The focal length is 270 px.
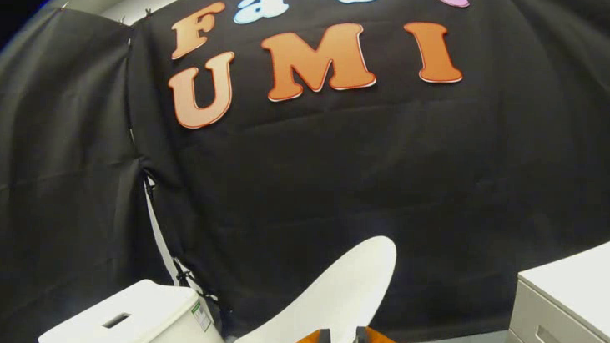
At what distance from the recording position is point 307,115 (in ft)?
3.42

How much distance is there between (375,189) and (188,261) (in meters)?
1.06

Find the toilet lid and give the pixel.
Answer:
[335, 300]

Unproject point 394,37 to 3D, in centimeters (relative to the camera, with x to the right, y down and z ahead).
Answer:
(32.7, -65.1, 95.4)

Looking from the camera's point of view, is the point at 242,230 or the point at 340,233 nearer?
the point at 340,233

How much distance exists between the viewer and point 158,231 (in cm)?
122.4

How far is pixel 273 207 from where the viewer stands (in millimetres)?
1126

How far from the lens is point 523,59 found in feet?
2.64

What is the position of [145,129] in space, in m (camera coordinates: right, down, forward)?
(-0.838, -0.291, 1.260)

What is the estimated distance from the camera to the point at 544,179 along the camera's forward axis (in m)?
0.81

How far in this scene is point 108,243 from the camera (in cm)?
88.4

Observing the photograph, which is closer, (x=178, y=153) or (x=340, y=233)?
(x=340, y=233)

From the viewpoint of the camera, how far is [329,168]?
3.432 feet

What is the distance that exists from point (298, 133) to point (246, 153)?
239mm

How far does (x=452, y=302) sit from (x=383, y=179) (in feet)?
2.37

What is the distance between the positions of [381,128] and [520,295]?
0.80 m

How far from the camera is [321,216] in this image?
3.526 ft

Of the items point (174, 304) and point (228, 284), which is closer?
point (174, 304)
